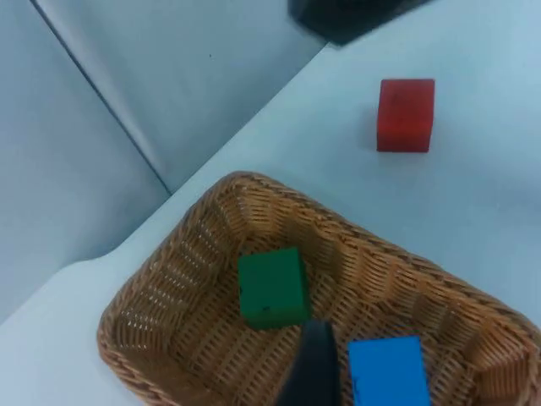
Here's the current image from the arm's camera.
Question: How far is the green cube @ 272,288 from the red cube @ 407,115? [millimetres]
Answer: about 201 mm

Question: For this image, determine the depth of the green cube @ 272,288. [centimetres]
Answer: about 39.9 cm

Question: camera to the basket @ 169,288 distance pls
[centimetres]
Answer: about 44.2 cm

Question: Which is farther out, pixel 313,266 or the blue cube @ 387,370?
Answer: pixel 313,266

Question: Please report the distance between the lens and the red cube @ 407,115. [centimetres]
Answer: about 46.7 cm

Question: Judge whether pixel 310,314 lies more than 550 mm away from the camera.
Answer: nope

